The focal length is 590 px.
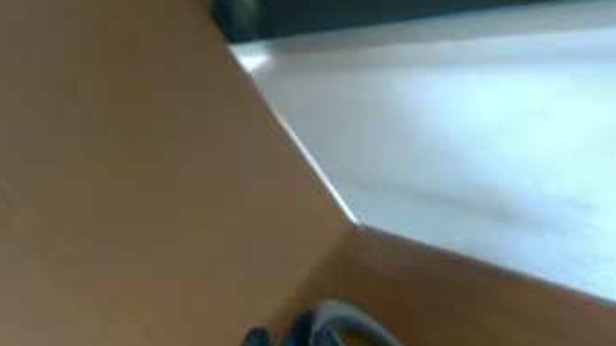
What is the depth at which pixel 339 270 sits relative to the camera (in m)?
1.055

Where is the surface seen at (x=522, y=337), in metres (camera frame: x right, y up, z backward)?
(0.270, -0.207, -0.754)

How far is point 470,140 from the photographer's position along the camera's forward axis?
2.271 feet

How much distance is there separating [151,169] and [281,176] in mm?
241

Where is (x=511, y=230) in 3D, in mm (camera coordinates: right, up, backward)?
(265, -75, -775)

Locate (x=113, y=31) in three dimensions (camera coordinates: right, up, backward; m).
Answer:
(-0.275, 0.200, -0.814)

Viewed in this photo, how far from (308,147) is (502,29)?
1.716ft

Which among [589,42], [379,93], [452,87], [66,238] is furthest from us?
[66,238]

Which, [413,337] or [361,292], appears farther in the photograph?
[361,292]

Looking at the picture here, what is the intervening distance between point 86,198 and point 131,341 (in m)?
0.240

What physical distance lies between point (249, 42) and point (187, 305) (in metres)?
0.436

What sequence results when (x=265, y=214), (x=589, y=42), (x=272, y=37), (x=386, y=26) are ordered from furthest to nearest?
1. (x=265, y=214)
2. (x=272, y=37)
3. (x=386, y=26)
4. (x=589, y=42)

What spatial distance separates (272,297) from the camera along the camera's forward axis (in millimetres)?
1053

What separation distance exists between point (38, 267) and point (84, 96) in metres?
0.243

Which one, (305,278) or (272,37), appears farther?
(305,278)

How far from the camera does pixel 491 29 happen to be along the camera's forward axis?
0.562 m

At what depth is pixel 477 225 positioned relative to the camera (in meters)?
0.823

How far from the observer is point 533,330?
0.755 meters

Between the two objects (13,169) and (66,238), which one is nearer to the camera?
(13,169)

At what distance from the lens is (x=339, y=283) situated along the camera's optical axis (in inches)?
40.51

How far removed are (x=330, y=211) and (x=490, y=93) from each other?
53.9 cm

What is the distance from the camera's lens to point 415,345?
0.839 metres

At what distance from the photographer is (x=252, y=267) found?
1019mm
